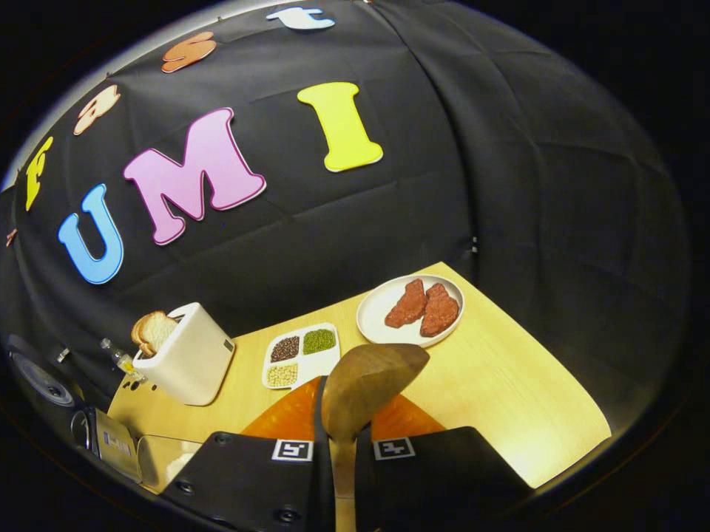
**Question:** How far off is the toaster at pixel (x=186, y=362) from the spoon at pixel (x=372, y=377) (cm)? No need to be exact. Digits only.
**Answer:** 43

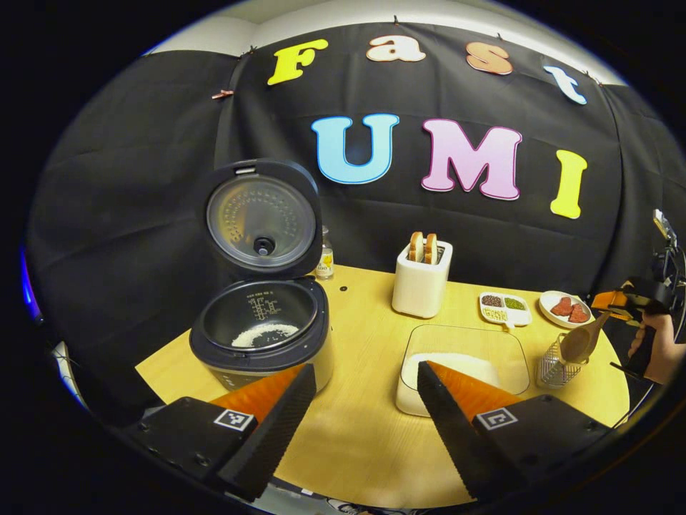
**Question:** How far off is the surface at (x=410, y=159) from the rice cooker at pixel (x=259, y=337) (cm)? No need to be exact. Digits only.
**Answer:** 75

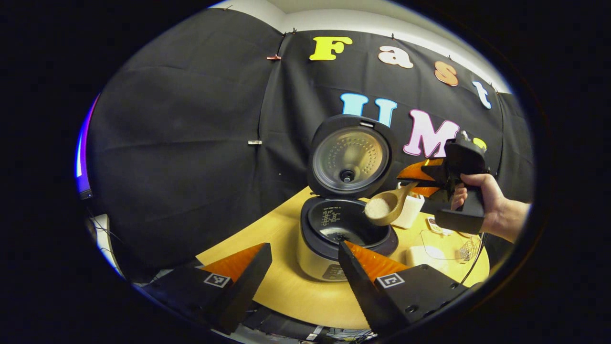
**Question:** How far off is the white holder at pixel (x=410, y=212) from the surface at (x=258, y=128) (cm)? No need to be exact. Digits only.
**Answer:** 101

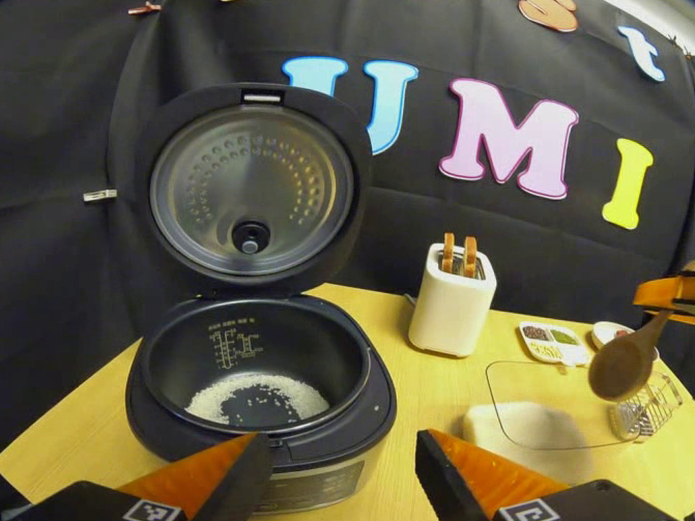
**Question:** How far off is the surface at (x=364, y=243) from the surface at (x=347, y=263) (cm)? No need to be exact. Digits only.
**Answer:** 7

